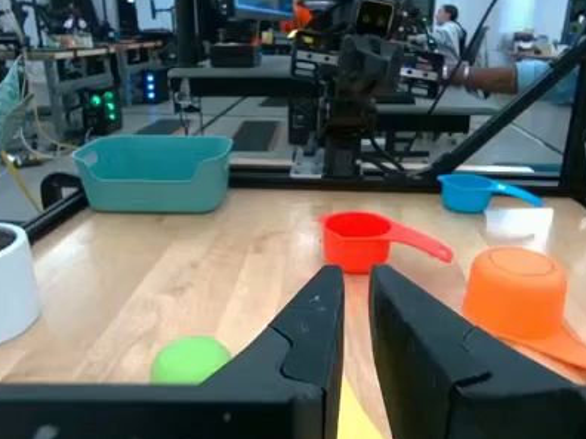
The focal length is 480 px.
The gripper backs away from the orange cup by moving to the left.
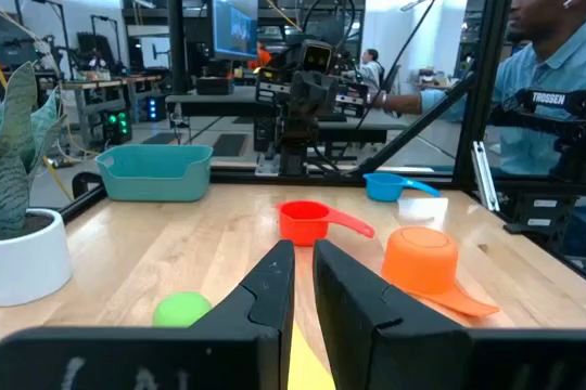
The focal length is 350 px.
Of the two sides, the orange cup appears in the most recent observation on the right.
